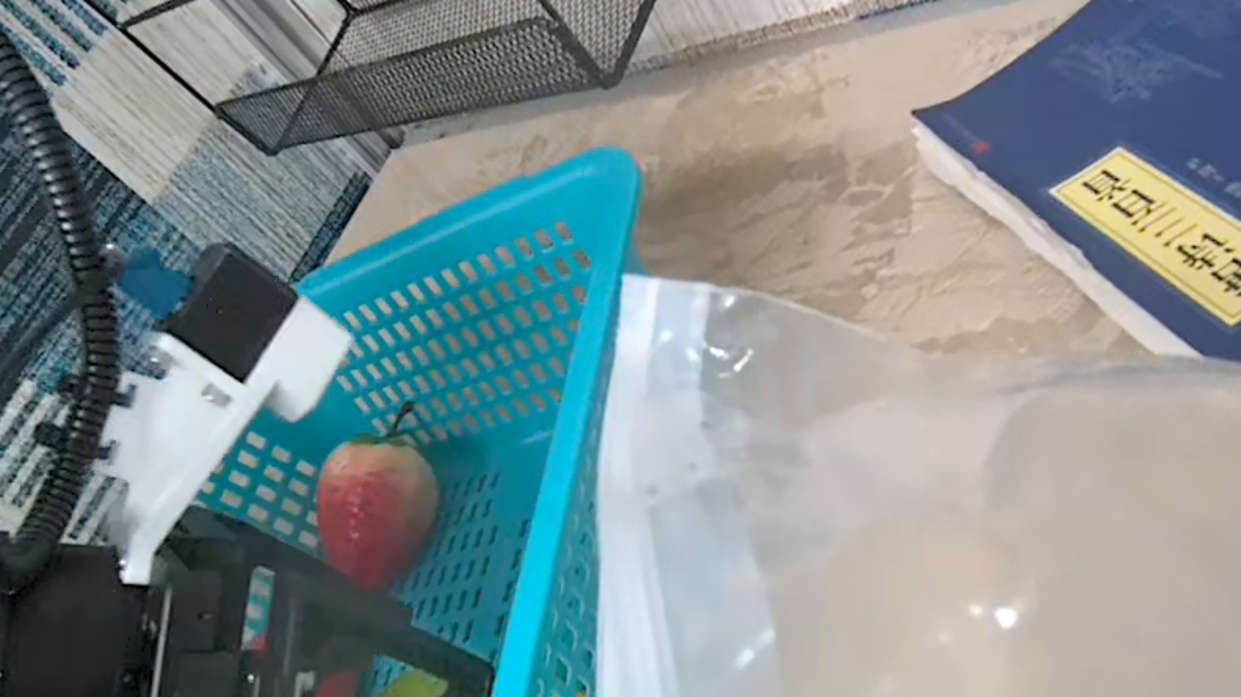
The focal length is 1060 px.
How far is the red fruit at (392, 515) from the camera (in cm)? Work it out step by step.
True span ≈ 5.4 cm
Edges: (318, 515), (436, 515)
Apparent span = 436 - 318 = 118 px
Distance from the camera = focal length × true span / apparent span = 1060 × 5.4 / 118 = 48.5 cm
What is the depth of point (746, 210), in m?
0.516
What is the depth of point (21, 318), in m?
0.693
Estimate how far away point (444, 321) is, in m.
0.476
